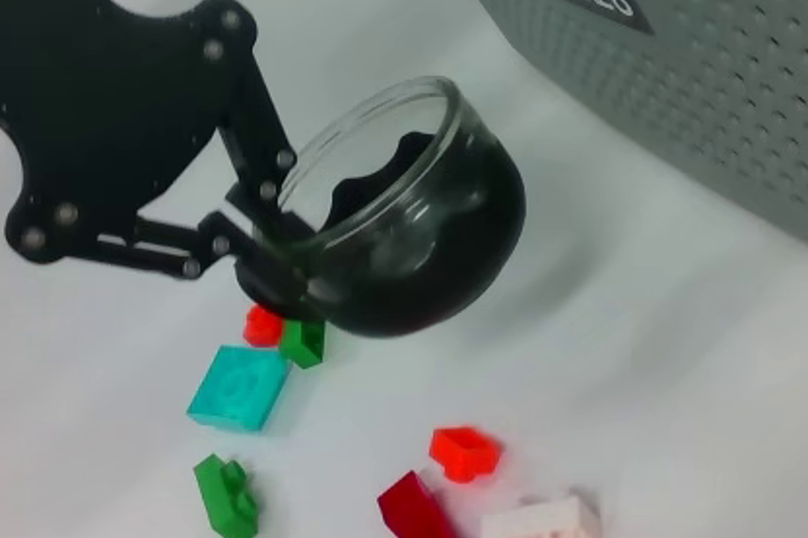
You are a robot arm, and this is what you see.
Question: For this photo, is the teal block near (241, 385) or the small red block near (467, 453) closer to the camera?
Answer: the small red block

